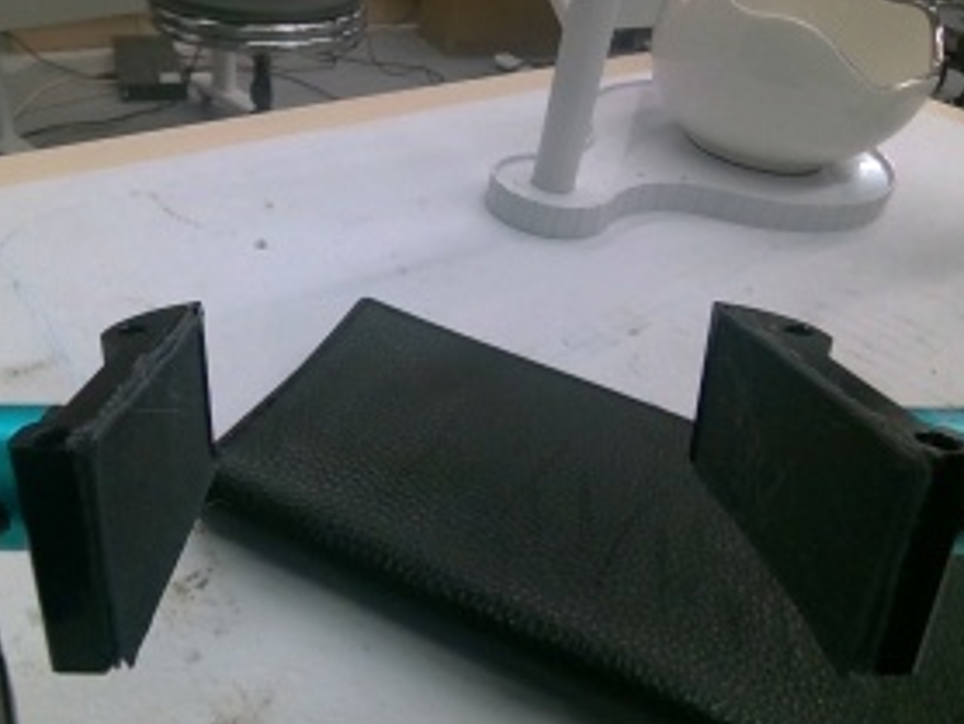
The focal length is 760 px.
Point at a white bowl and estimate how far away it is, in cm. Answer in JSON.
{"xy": [795, 53], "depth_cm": 32.6}
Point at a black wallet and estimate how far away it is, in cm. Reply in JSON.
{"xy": [473, 476], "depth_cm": 19.2}
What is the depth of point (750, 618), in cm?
16.8
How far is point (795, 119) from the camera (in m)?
0.346
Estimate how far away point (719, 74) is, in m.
0.352
